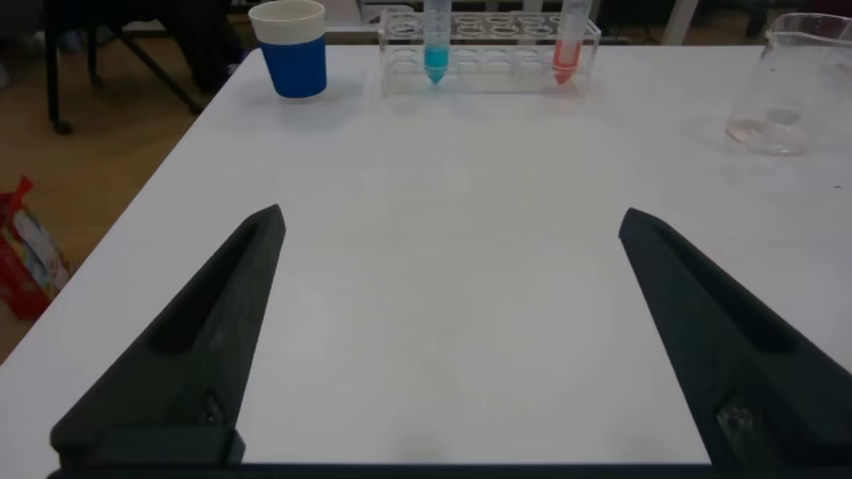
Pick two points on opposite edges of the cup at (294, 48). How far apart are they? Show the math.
Actual size ≈ 6.3 cm
Endpoints: (262, 50), (324, 48)
Apparent size = sqrt((324 - 262)^2 + (50 - 48)^2) = 62 px
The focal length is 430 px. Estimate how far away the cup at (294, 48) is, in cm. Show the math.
Distance from the camera = focal length * actual size / apparent size = 430 * 6.3 / 62 = 43.7 cm
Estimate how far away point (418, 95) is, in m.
0.50
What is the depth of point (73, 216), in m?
1.45
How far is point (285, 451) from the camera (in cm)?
21.5
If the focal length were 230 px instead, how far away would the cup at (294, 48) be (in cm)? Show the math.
Distance from the camera = focal length * actual size / apparent size = 230 * 6.3 / 62 = 23.4 cm
